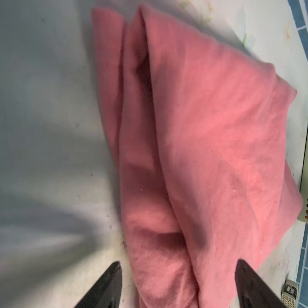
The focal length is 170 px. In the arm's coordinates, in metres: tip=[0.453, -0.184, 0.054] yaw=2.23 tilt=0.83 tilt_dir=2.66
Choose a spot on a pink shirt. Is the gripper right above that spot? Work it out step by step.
Pink shirt: pixel (204, 146)
Spot straight below the gripper: (156, 251)
Error right in the image ≈ 0.036 m
Error up in the image ≈ 0.058 m
Image right, in the arm's axes = (cos(yaw), sin(yaw)) = (cos(2.23), sin(2.23)) = (-0.612, 0.790)
Image up, in the arm's axes = (-sin(yaw), cos(yaw)) = (-0.790, -0.612)
Move = error right × image right + error up × image up = 0.036 × (-0.612, 0.790) + 0.058 × (-0.790, -0.612) = (-0.068, -0.007) m
New position = tip + move = (0.453, -0.184) + (-0.068, -0.007) = (0.385, -0.191) m
Length of the move = √((-0.068)² + (-0.007)²) = 0.068 m
Lined up (within 0.02 m)? 0.068 ≥ 0.02, so no
